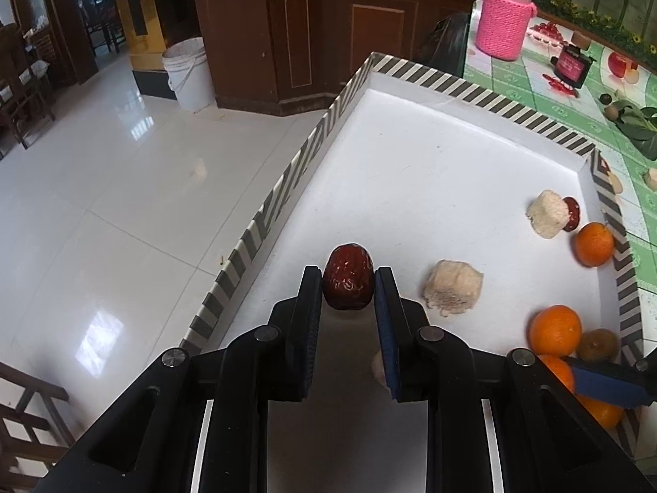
gripper opening for the wrinkled red date @ (349, 290) (meters):
0.02
range to the pink knit-covered bottle @ (506, 13) (meters):
0.33
measured depth of the white tray @ (399, 159) (meters):
0.21
less depth (the wrinkled red date @ (349, 290) vs the small dark box @ (573, 66)):
wrinkled red date
